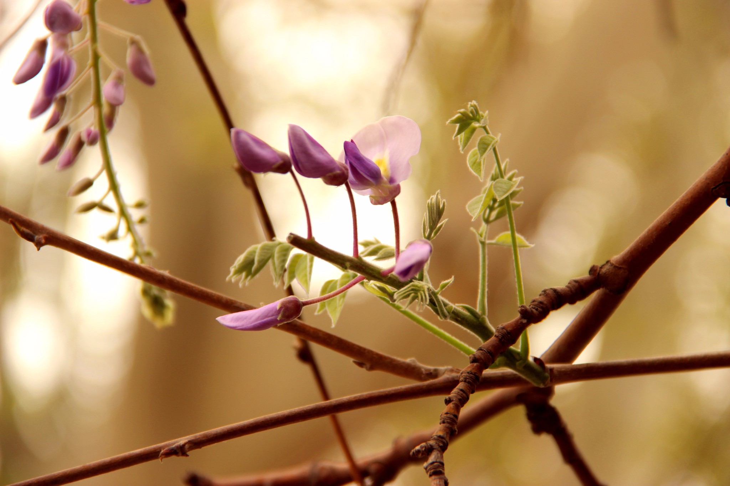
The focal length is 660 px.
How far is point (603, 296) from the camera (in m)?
0.18
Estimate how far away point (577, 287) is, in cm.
17.7
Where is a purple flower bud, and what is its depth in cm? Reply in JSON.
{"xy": [264, 315], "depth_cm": 14.5}
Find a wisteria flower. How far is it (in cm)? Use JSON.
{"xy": [382, 157], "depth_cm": 16.7}
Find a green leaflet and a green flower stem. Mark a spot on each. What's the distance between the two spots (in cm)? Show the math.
Green leaflet: at (508, 240), depth ~ 19.5 cm
Green flower stem: at (433, 305), depth ~ 15.0 cm
Difference across the image ~ 3.0 cm
Depth difference = 19.5 - 15.0 = 4.5 cm
Distance = sqrt(difference across the image**2 + depth difference**2) = sqrt(3.0**2 + 4.5**2) = 5.4 cm
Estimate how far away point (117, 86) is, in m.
0.21
